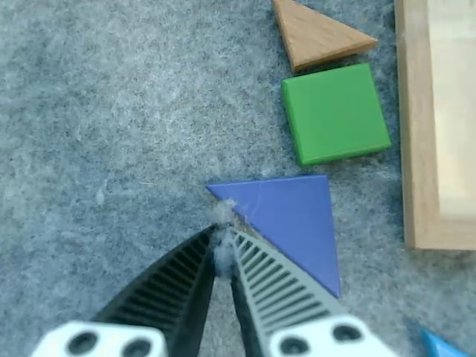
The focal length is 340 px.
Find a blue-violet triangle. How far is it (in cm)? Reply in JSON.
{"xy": [294, 221], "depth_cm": 12.6}
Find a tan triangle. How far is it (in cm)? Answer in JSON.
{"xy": [313, 34], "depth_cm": 13.5}
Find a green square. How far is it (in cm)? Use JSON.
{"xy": [335, 114], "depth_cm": 13.0}
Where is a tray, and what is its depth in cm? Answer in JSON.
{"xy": [417, 149], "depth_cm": 12.5}
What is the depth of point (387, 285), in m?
0.129
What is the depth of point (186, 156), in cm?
14.2
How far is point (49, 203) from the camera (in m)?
0.145
